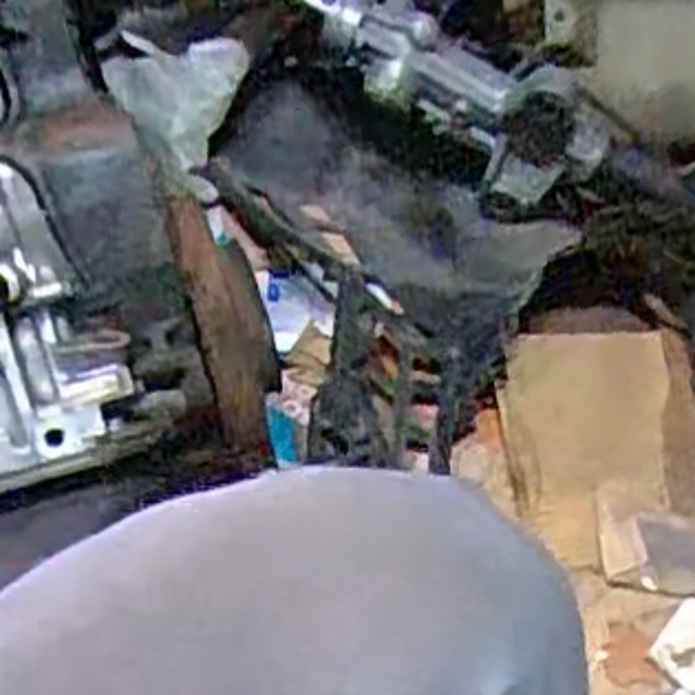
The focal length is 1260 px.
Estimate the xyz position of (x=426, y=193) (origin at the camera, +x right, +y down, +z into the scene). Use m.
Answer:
(0.064, -0.121, 1.012)

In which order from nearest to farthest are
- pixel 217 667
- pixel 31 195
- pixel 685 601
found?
1. pixel 217 667
2. pixel 31 195
3. pixel 685 601

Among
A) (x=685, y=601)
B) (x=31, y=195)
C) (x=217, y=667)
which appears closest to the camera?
(x=217, y=667)

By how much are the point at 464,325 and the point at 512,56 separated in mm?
199

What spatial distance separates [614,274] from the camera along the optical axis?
3.204 feet

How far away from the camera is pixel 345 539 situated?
310 mm

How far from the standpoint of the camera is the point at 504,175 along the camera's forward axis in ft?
3.171

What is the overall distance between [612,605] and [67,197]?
472 millimetres

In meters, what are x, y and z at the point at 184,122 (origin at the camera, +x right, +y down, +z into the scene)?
(-0.133, -0.183, 1.077)

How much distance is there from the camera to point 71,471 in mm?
677

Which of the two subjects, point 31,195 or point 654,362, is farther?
point 654,362

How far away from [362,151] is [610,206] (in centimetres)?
19.9

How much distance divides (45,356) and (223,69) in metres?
0.390

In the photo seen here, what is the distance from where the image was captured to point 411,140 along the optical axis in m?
0.990

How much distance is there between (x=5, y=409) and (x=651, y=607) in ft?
1.563

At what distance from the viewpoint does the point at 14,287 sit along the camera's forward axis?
2.215ft

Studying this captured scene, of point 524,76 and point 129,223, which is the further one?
point 524,76

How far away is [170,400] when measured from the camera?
2.273ft

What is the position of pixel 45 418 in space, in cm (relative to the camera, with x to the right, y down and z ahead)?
(-15.9, 3.8, 68.0)

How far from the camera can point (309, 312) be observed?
97.1 centimetres

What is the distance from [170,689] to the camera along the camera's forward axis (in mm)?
302

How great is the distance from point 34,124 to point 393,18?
33.1cm

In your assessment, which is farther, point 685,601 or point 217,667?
point 685,601
